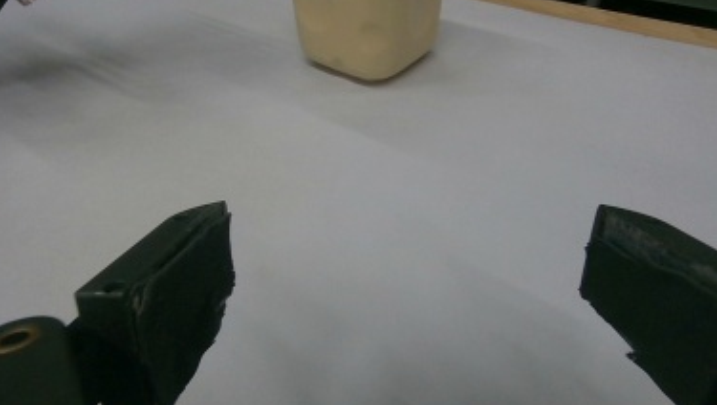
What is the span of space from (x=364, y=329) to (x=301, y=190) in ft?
0.276

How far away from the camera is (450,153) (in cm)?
23.0

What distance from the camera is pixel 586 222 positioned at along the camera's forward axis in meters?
0.191

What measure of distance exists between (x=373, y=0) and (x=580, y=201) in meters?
0.158

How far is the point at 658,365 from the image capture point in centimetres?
7.2

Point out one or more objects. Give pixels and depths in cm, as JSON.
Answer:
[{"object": "cream cup", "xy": [366, 21], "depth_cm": 25.0}]

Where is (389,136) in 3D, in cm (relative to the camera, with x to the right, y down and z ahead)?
(1.8, -3.9, 24.3)

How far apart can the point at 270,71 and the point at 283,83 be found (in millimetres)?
21

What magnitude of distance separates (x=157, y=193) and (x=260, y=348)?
109 millimetres

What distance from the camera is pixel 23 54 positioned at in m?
0.340

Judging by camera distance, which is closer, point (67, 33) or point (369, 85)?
point (369, 85)

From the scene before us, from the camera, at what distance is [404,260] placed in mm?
180

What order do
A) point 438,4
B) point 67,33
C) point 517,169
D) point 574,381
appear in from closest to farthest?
1. point 574,381
2. point 517,169
3. point 438,4
4. point 67,33

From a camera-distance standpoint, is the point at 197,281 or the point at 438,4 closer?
the point at 197,281

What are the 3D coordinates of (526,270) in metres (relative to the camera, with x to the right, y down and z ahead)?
(0.071, 0.029, 0.174)

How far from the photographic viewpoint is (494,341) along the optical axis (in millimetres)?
153

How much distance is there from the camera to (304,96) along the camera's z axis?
0.278 metres

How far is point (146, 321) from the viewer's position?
61 millimetres
